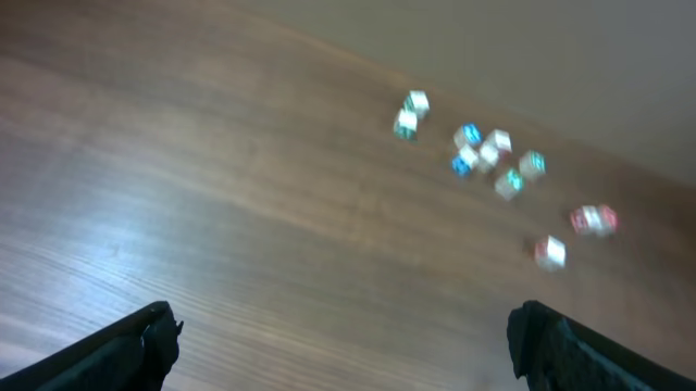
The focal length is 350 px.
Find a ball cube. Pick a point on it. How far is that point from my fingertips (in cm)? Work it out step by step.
Where the fingertips would meet: pixel (344, 320), depth ≈ 9.5 cm
Ball cube: pixel (407, 120), depth ≈ 59.1 cm
Ahead = object depth − fingertip depth = 59.1 − 9.5 = 49.6 cm
Right of the fingertips ≈ 9.9 cm
Down from the fingertips ≈ -16.1 cm
Straight-line distance = √(ahead² + right² + down²) = √(49.6² + 9.9² + (-16.1)²) = 53.1 cm
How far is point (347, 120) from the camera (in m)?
0.594
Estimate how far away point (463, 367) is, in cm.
44.5
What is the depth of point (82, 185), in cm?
42.7
